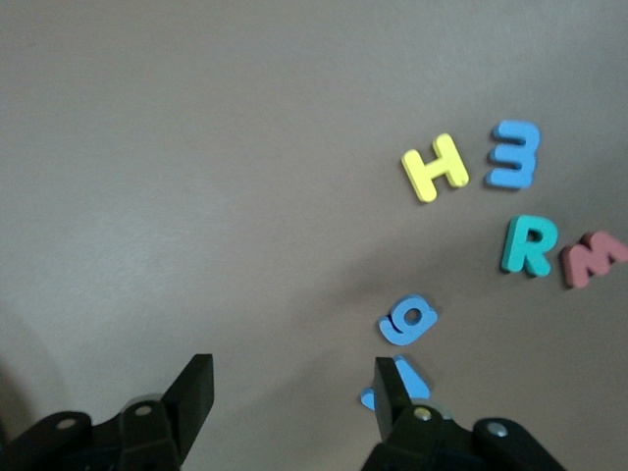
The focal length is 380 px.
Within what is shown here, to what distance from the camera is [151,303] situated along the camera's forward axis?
24.7 cm

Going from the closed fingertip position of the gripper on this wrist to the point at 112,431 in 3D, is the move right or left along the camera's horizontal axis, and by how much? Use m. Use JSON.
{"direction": "left", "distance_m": 0.049}

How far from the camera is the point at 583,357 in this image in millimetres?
237

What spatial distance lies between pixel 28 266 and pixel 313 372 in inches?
7.88

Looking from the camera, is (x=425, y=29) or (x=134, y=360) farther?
(x=134, y=360)

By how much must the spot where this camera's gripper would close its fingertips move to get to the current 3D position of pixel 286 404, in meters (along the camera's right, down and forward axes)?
(-0.010, 0.047, 0.087)

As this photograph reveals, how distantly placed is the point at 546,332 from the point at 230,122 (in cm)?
23.5

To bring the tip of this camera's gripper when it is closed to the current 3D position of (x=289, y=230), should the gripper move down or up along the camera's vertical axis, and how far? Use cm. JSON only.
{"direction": "up", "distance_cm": 6.8}

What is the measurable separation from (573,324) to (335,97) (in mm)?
203

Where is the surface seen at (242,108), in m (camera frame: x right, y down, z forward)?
(-0.045, -0.079, 0.230)

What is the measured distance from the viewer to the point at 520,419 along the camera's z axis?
244 mm

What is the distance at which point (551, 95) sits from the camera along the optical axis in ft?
0.722

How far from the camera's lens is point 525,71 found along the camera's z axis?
219mm

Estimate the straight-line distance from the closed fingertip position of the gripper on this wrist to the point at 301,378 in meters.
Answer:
0.089

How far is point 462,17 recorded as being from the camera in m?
0.218

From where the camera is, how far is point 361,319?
242 millimetres

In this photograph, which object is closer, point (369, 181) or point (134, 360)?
point (369, 181)

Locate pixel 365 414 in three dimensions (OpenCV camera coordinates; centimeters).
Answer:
(3.2, 11.5, 24.9)

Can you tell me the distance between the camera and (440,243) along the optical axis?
0.234 m

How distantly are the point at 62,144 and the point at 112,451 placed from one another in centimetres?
20.9

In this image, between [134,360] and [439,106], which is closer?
[439,106]

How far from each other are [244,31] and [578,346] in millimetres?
282

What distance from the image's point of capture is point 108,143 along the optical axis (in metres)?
0.237

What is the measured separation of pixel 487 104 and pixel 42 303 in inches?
12.20

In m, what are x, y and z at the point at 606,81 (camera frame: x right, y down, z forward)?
(0.167, -0.091, 0.218)
